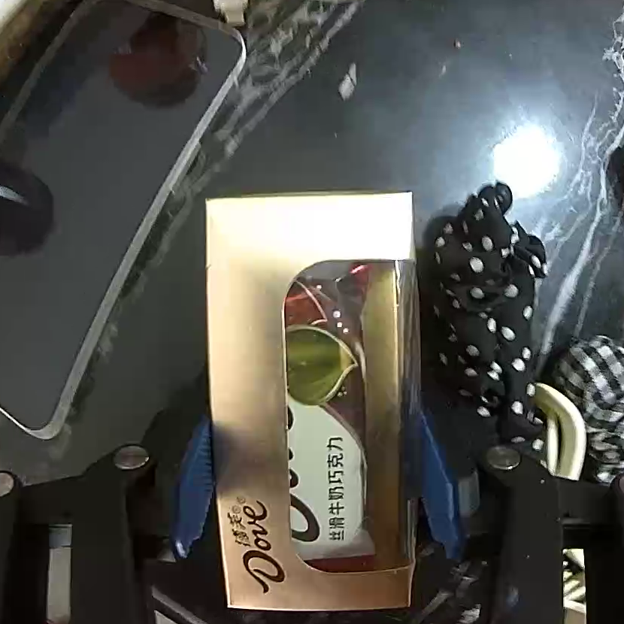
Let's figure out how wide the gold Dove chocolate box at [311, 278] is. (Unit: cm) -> Approximately 4 centimeters
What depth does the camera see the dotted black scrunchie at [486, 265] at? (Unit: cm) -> Approximately 11 centimeters
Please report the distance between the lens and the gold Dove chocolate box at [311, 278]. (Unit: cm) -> Approximately 9 centimeters
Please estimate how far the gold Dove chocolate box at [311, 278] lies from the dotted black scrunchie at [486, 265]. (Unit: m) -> Approximately 0.05 meters
